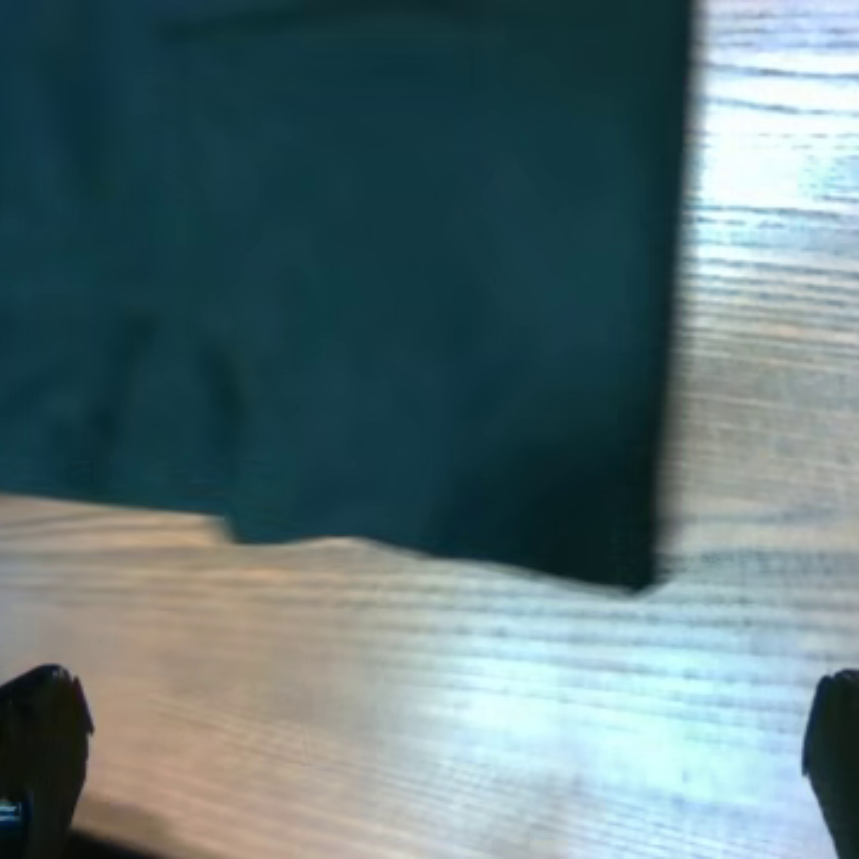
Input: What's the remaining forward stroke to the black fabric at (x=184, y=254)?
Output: 8.5 in
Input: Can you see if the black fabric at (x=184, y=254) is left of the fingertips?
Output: yes
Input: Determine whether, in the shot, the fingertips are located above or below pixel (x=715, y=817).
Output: above
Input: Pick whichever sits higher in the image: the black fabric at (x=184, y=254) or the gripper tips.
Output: the black fabric at (x=184, y=254)
